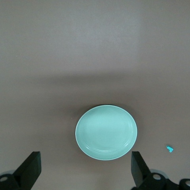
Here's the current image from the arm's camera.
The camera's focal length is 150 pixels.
Pick the nearer of the surface at (17,33) and the green plate located at (106,132).
[A] the green plate located at (106,132)
[B] the surface at (17,33)
B
Pick the nearer of the surface at (82,173) and the surface at (98,24).
[A] the surface at (98,24)
[B] the surface at (82,173)
A
Pick the nearer of the surface at (7,18) and the surface at (176,165).
[A] the surface at (7,18)
[B] the surface at (176,165)
A
I'm wondering how far the surface at (82,173) is from the green plate located at (106,132).
[A] 128 mm
[B] 189 mm
B
